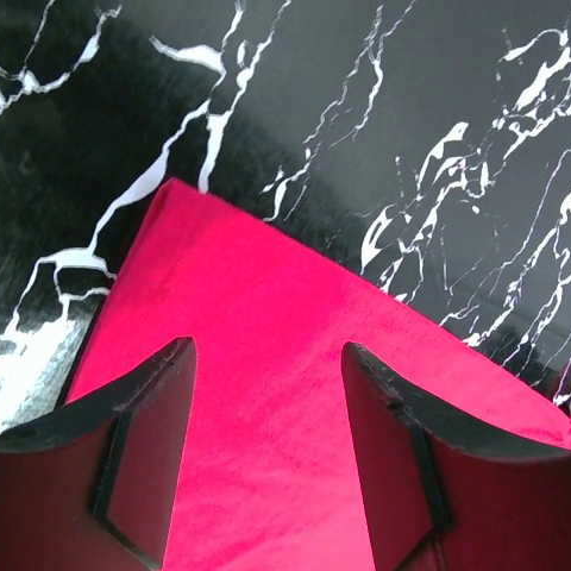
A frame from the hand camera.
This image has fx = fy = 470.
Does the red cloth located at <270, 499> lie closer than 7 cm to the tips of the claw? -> no
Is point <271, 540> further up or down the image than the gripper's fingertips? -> down
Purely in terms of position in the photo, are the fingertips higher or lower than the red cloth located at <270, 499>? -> higher
